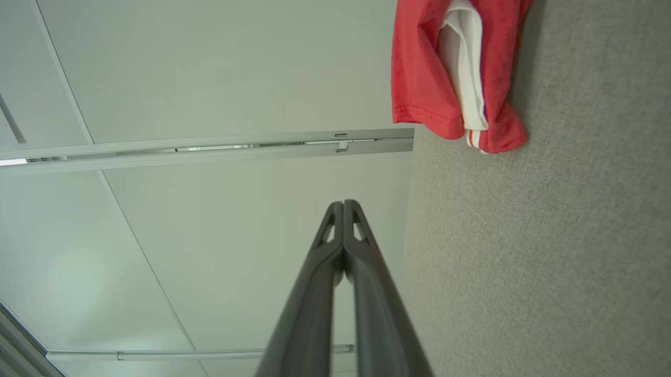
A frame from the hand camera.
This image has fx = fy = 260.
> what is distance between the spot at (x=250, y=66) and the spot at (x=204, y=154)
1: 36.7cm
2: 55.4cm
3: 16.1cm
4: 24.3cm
4
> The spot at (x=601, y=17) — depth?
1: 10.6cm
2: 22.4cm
1
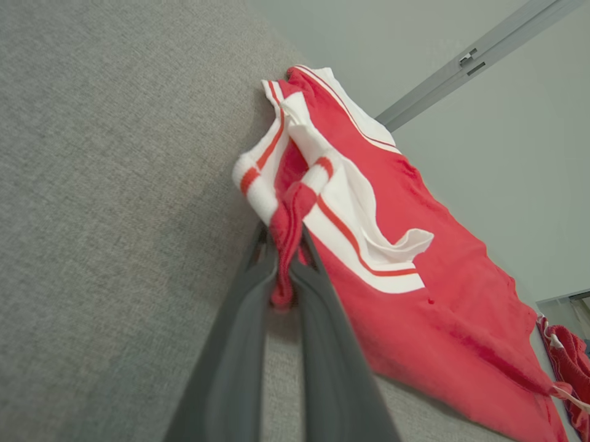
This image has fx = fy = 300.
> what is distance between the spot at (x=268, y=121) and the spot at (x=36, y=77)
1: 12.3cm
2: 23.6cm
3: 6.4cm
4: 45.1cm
1
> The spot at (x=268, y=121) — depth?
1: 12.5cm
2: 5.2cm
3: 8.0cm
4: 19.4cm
4
